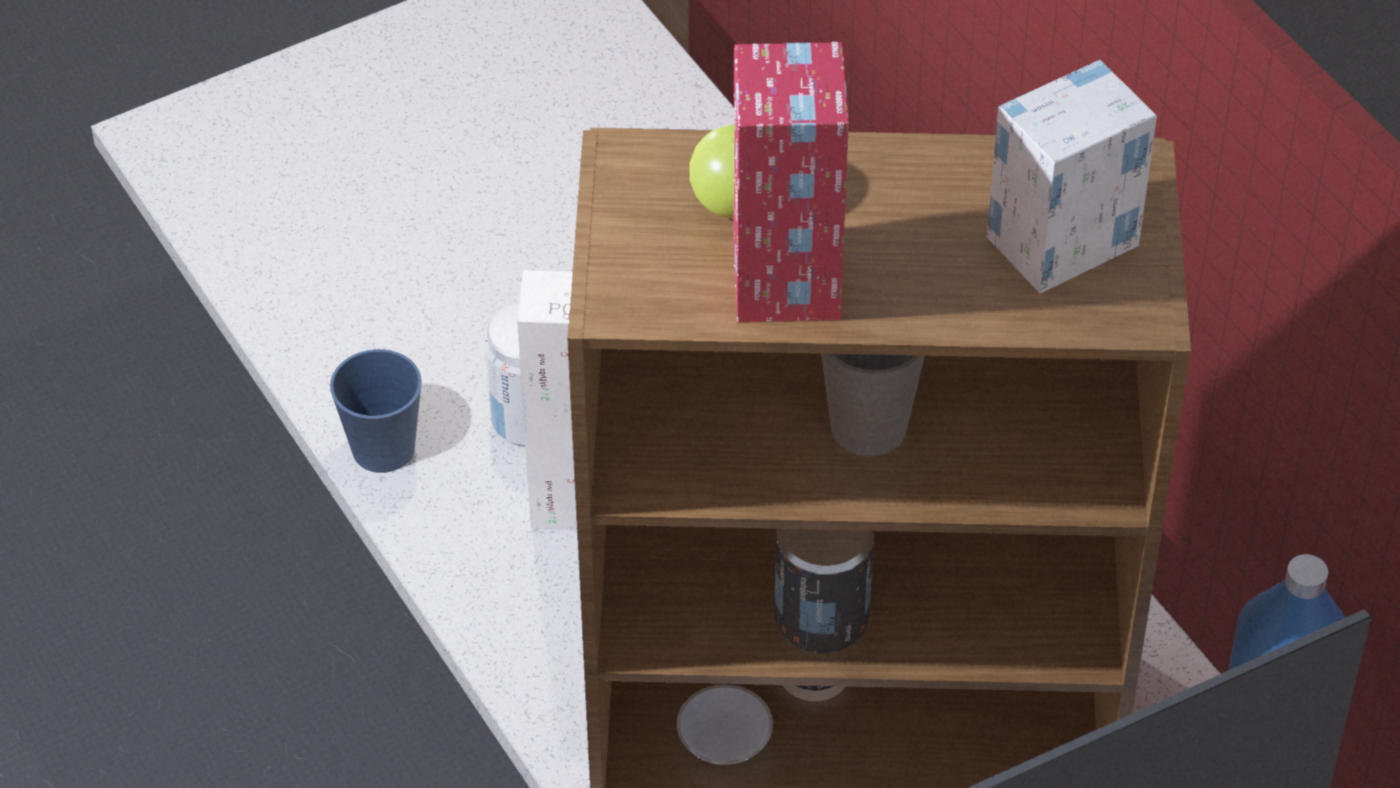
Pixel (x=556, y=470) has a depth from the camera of 2.92 metres.
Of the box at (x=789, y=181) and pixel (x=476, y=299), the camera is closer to the box at (x=789, y=181).
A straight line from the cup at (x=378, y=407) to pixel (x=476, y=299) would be 0.17 metres long.
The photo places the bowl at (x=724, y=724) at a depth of 2.82 metres.
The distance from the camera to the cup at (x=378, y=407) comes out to 3.04 metres.
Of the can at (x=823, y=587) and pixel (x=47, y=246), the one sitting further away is pixel (x=47, y=246).
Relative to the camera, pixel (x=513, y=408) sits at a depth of 3.00 metres.
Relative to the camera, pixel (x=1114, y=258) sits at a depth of 2.37 metres.
